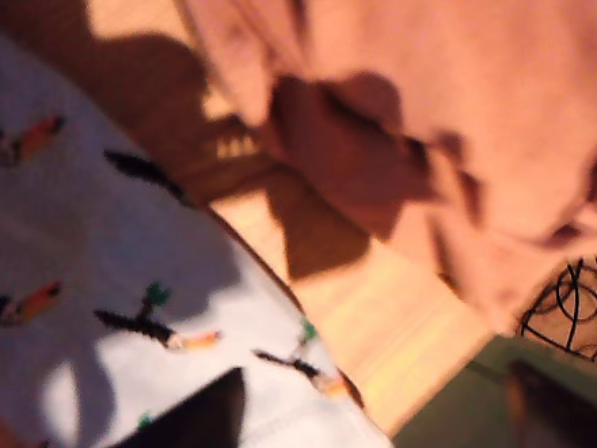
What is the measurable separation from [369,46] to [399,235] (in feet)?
0.20

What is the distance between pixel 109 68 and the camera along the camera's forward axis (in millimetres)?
165

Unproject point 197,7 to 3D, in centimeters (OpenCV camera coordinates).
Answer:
(-2.6, -5.5, 16.3)

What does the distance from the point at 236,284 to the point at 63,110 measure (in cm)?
5.9

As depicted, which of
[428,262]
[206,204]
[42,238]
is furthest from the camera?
[428,262]

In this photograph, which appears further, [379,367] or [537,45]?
[379,367]

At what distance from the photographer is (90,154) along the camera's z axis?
0.15 metres

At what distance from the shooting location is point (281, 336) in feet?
0.56

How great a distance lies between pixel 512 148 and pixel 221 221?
0.320ft

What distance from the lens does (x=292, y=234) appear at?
0.19 m

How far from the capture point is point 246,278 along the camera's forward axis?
0.17 m

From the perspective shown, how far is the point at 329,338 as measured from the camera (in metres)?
0.20

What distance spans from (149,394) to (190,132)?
0.242 ft

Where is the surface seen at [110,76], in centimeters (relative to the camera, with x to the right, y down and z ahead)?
(-4.8, -3.8, 16.6)

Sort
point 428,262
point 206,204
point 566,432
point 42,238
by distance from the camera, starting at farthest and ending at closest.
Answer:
1. point 428,262
2. point 206,204
3. point 42,238
4. point 566,432

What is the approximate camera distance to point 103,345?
16.9 cm

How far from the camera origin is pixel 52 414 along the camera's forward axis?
0.17 metres

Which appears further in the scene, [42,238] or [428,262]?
[428,262]

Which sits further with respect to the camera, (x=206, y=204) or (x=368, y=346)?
(x=368, y=346)

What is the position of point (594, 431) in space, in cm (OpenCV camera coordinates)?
(4.6, 3.2, 9.2)

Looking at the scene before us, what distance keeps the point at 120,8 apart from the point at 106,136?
0.04 meters

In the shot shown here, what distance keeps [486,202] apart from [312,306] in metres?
0.07

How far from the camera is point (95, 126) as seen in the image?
0.15m
